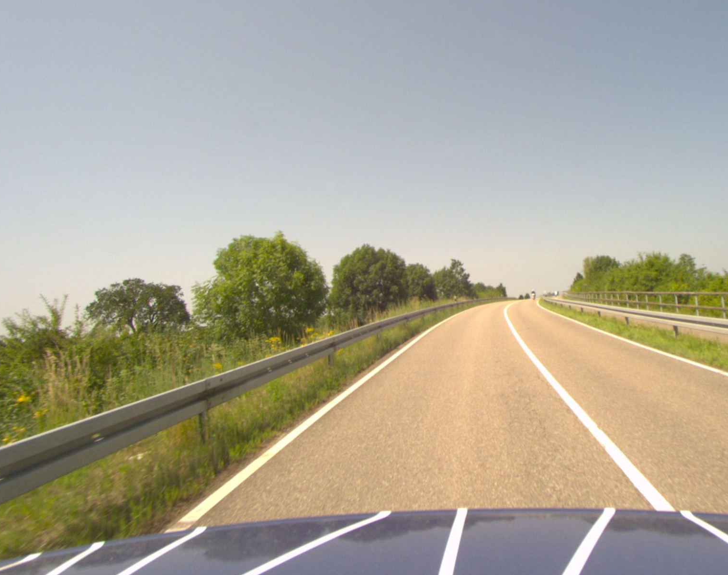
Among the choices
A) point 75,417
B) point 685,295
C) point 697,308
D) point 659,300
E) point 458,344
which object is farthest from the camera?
point 659,300

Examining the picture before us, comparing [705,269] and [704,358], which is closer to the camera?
[704,358]

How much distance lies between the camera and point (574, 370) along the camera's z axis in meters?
8.62

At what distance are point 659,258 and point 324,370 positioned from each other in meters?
26.7

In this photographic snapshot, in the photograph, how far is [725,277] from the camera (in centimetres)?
1957

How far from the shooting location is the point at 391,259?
3135 cm

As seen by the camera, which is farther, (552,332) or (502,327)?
(502,327)

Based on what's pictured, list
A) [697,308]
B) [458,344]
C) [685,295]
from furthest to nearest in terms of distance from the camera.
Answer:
[685,295] → [697,308] → [458,344]

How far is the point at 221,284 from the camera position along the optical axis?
732 inches

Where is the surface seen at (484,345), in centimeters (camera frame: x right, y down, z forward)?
(394, 190, 1363)

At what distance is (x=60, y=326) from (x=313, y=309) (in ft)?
27.1

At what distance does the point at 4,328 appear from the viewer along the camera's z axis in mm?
9966

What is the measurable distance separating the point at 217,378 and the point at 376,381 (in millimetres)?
2641

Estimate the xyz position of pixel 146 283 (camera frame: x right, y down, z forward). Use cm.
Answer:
(-3592, -60, 8562)

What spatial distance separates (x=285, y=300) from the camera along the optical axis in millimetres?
16113

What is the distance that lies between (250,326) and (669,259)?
24.6 meters

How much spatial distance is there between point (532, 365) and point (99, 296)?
84.7 m

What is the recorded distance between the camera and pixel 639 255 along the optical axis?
27.7m

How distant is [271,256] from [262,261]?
1033mm

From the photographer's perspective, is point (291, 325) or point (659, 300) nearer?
point (291, 325)

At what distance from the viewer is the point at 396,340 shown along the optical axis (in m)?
13.4

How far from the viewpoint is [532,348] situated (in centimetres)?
1261

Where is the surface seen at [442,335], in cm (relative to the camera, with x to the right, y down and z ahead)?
(293, 176, 1567)
